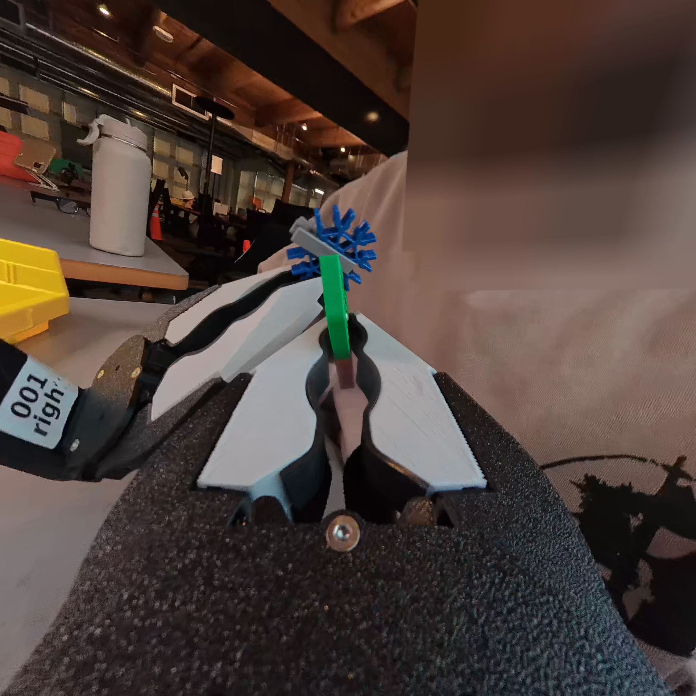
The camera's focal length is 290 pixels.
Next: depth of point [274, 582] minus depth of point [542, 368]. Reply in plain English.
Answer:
Something like -6.1 in.
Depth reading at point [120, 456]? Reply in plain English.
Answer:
Somewhere near 4.9 in.
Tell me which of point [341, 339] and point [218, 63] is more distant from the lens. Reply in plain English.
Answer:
Point [218, 63] sits farther back.
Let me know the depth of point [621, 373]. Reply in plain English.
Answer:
6.9 in.
